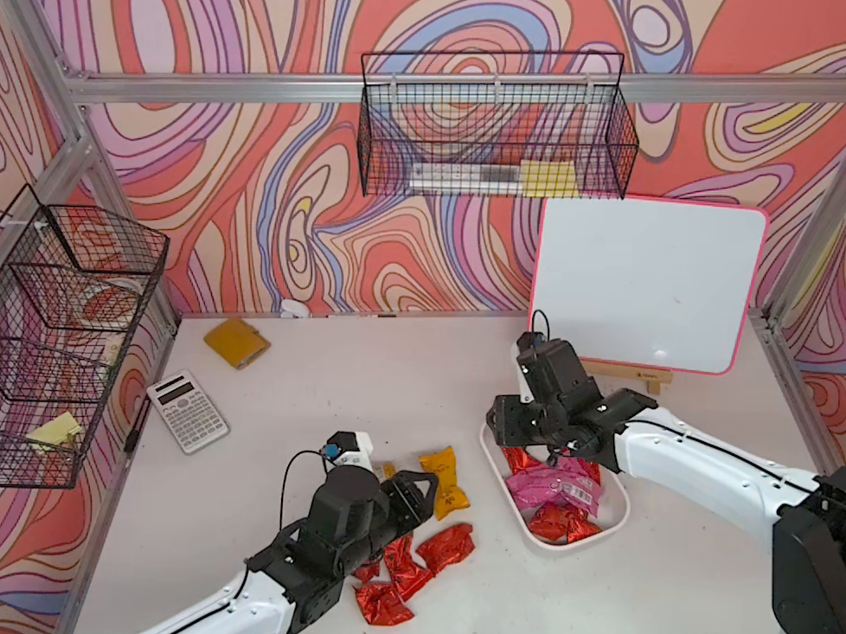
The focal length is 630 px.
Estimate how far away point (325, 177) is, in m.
1.046
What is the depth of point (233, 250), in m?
1.148
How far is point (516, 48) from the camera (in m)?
0.896
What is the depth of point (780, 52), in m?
0.907
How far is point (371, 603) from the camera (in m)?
0.847
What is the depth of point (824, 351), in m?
1.109
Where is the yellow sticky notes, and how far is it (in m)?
(543, 178), 0.836 m
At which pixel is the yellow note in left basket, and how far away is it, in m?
(61, 430), 0.726 m
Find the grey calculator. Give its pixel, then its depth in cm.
(185, 409), 106.8 cm
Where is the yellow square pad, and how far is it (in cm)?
(240, 343), 118.0 cm
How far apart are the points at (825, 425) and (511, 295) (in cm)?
60.5
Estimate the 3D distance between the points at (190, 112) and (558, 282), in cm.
63.2
